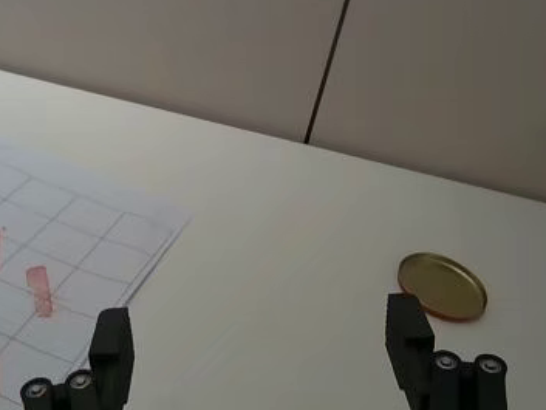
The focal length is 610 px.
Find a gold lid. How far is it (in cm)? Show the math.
Location: (446, 287)
Opposite edges: (401, 264), (483, 311)
Size in pixels = sqrt((483 - 401)**2 + (311 - 264)**2) = 95 px
Physical size ~ 6.4 cm
Depth = focal length * physical size / size in pixels = 610 * 6.4 / 95 = 41.1 cm
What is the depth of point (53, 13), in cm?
54.5
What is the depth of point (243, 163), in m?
0.52
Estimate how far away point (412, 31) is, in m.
0.51
